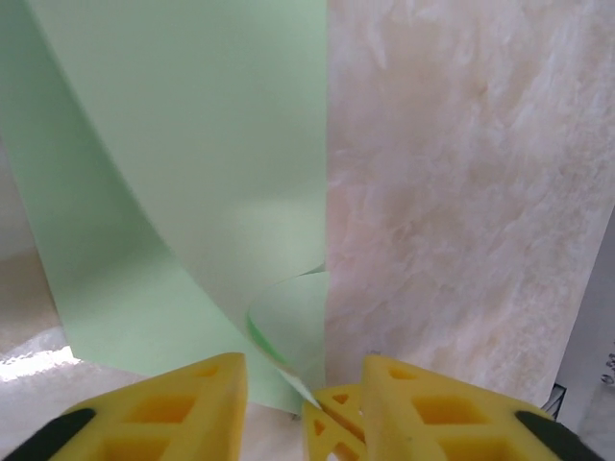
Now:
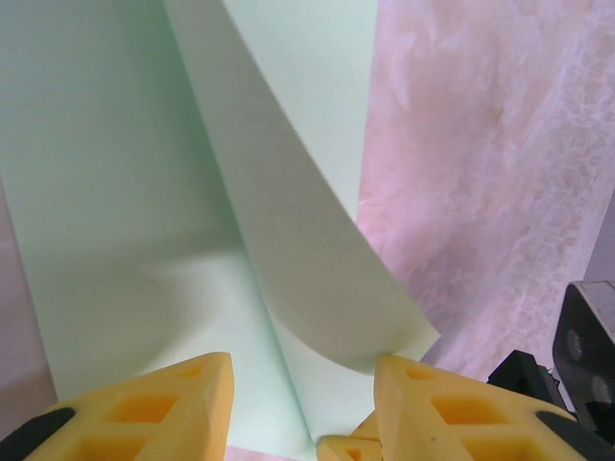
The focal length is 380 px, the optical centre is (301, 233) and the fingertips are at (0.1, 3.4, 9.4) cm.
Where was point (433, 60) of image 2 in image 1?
[411, 26]
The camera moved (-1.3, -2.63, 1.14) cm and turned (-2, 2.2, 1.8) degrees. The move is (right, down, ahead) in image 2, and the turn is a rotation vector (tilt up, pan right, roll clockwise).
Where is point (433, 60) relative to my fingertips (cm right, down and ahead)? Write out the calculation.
Match in image 1: (411, 26)
Lens distortion: small
Without the rotation = (411, 26) rotated by (2, -2.2, -1.8) degrees = (391, 7)
Parallax in y = 7 - 60 = -53 px
Pixels from centre = 7 - 233 = -226 px
Depth = (focal length · move down - pixels from centre · move ahead) / parallax = (380 · (-2.63) - (-226) · 1.14) / (-53) = (-999.4 - (-257.64)) / (-53) = -741.76 / (-53) = 14.0 cm
Right of the camera = (x - centre x) · depth / focal length = (433 - 301) · 14.0 / 380 = 4.9 cm
Down from the camera = (y - centre y) · depth / focal length = (60 - 233) · 14.0 / 380 = -6.4 cm
From the fingertips = (right, down, depth) - fingertips = (4.9, -6.4, 14.0) - (0.1, 3.4, 9.4) = (4.8, -9.8, 4.6) cm
Would closing now pinch that exact spot? no
